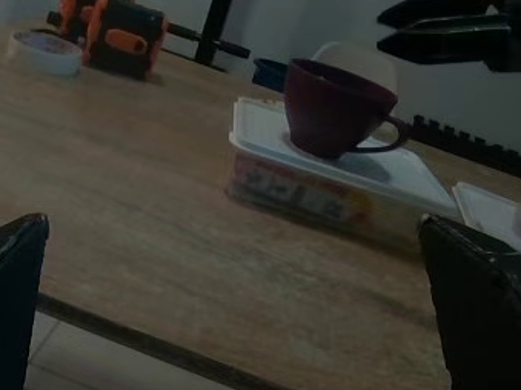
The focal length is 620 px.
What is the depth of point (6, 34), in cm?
71.9
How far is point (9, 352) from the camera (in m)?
0.086
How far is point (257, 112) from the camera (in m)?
0.571
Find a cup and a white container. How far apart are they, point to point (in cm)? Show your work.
Cup: pixel (334, 106), depth ≈ 48.1 cm
White container: pixel (371, 195), depth ≈ 49.4 cm
Difference across the image ≈ 7.6 cm
Depth difference = 49.4 − 48.1 = 1.3 cm
Straight-line distance = √(difference across the image² + depth difference²) = √(7.6² + 1.3²) = 7.7 cm
